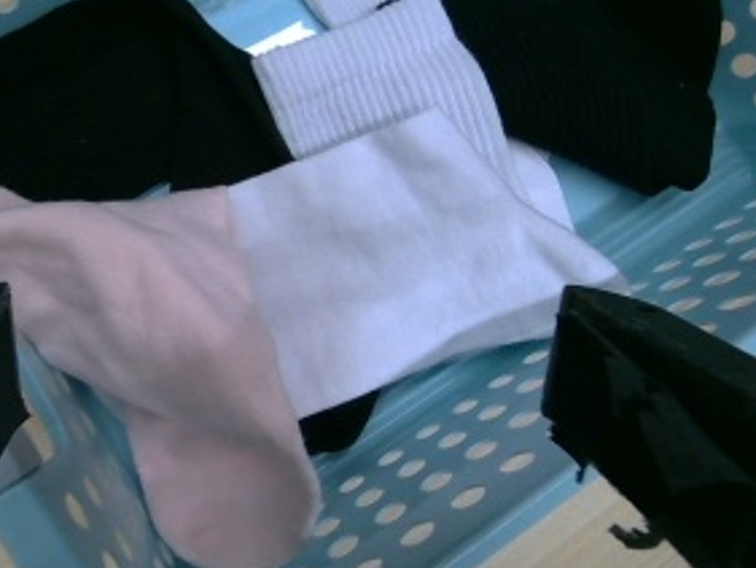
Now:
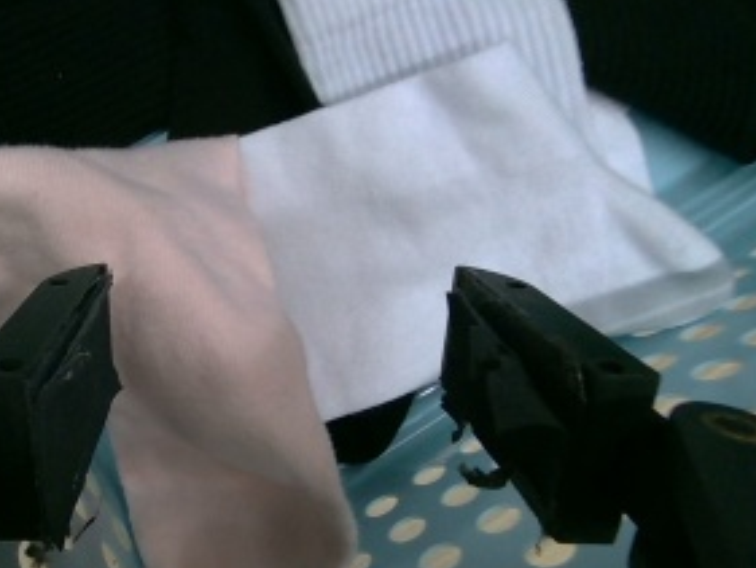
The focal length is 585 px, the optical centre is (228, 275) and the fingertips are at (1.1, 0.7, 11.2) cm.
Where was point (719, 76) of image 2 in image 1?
[615, 128]
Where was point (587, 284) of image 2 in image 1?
[514, 296]
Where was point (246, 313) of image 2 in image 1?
[231, 321]
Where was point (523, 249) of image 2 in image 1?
[461, 270]
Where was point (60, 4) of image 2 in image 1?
[82, 85]
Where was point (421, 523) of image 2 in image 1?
[379, 492]
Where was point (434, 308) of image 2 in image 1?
[392, 320]
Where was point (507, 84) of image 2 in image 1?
[438, 140]
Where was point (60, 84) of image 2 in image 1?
[81, 148]
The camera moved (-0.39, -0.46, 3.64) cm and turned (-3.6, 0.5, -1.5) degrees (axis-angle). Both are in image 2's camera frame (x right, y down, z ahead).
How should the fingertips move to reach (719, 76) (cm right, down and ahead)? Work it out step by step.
Match in image 1: (615, 128)
Lens distortion: small
Corrected for the turn = (615, 128) rotated by (3.6, -0.5, 1.5) degrees = (619, 100)
Shift in x = 619 − 719 = -100 px
Pixels from centre = 619 − 228 = 391 px
Depth = (focal length × move right − pixels from centre × move ahead) / shift = (585 × (-0.39) − 391 × 3.64) / (-100) = (-228.15 − 1423.24) / (-100) = -1651.39 / (-100) = 16.5 cm
Right of the camera ≈ 14.0 cm
Down from the camera ≈ -5.7 cm
From the fingertips = (right, down, depth) − fingertips = (14.0, -5.7, 16.5) − (1.1, 0.7, 11.2) = (12.9, -6.4, 5.3) cm
If I closed now, would that point be between the fingertips? no
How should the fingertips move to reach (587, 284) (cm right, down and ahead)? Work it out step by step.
Match in image 1: (514, 296)
Lens distortion: small
Corrected for the turn = (514, 296) rotated by (3.6, -0.5, 1.5) degrees = (507, 267)
Shift in x = 507 − 587 = -80 px
Pixels from centre = 507 − 228 = 279 px
Depth = (focal length × move right − pixels from centre × move ahead) / shift = (585 × (-0.39) − 279 × 3.64) / (-80) = (-228.15 − 1015.56) / (-80) = -1243.71 / (-80) = 15.5 cm
Right of the camera = (x − centre x) × depth / focal length = (587 − 228) × 15.5 / 585 = 9.5 cm
Down from the camera = (y − centre y) × depth / focal length = (284 − 275) × 15.5 / 585 = 0.2 cm
From the fingertips = (right, down, depth) − fingertips = (9.5, 0.2, 15.5) − (1.1, 0.7, 11.2) = (8.4, -0.5, 4.3) cm
If I closed now, would that point be between the fingertips? no
